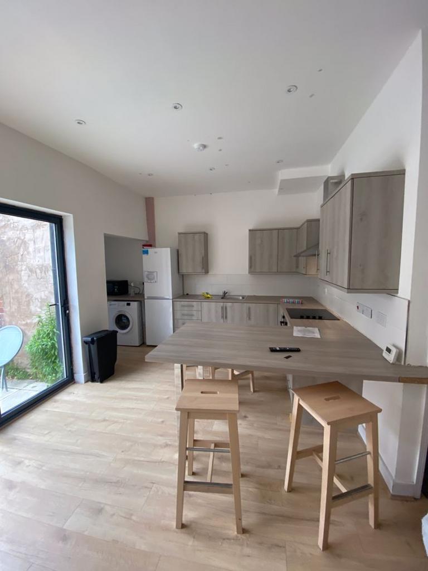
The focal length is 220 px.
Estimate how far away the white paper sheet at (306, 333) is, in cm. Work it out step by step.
Edges: (292, 331), (320, 333)
Real span across the line of sight ≈ 25.2 cm
Apparent span = √((320 − 292)² + (333 − 331)²) = 28 px
Distance from the camera = focal length × real span / apparent span = 220 × 25.2 / 28 = 198.0 cm
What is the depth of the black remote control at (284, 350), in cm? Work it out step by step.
Edges: (269, 350), (300, 350)
Real span across the line of sight ≈ 23.5 cm
Apparent span = 300 − 269 = 31 px
Distance from the camera = focal length × real span / apparent span = 220 × 23.5 / 31 = 166.8 cm
